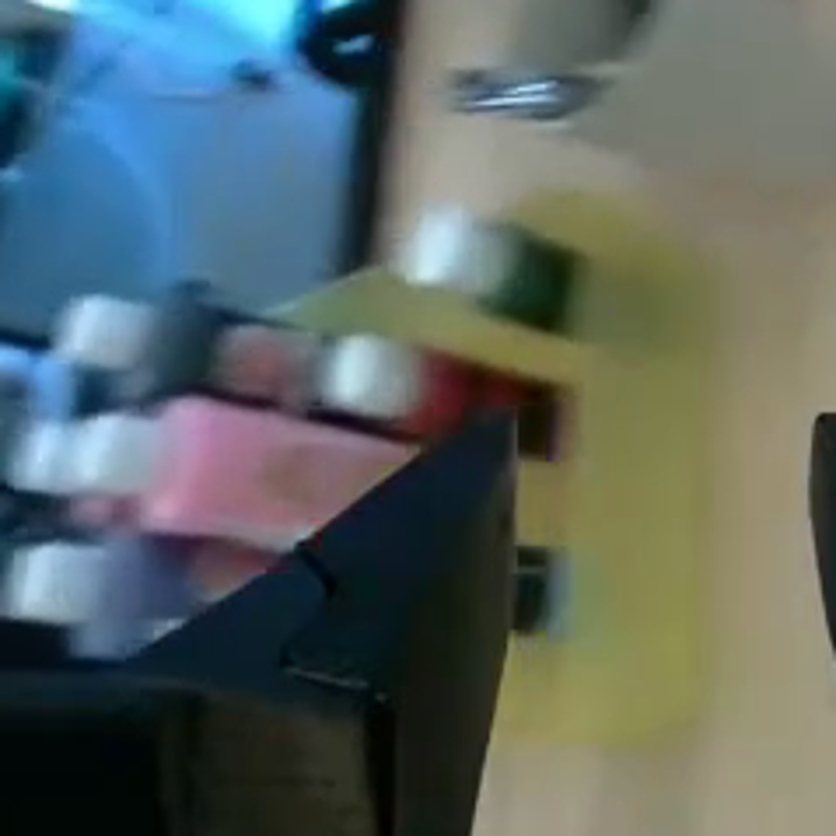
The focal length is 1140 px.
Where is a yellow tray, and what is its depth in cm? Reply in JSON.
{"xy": [603, 676], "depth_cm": 34.1}
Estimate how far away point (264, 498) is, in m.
0.41
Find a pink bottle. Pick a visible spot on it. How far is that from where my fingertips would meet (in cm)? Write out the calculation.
Where the fingertips would meet: pixel (661, 460), depth ≈ 11.0 cm
Pink bottle: pixel (260, 473), depth ≈ 41.5 cm
Forward = object depth - fingertip depth = 41.5 - 11.0 = 30.5 cm
Right of the fingertips ≈ -11.8 cm
Down from the fingertips ≈ 5.8 cm
Total distance = sqrt(forward^2 + right^2 + down^2) = sqrt(30.5^2 + (-11.8)^2 + 5.8^2) = 33.2 cm
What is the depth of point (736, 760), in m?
0.35
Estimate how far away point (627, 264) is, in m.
0.39
